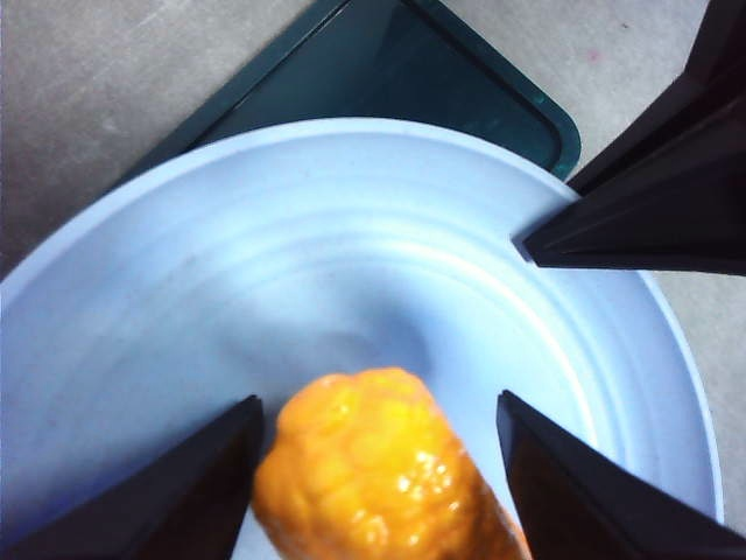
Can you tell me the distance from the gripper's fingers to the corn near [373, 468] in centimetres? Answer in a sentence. The corn near [373, 468] is located 2.9 cm from the end effector's fingertips.
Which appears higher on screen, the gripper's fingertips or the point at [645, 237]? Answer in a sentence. The point at [645, 237] is higher in the frame.
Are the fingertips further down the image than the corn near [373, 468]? No.
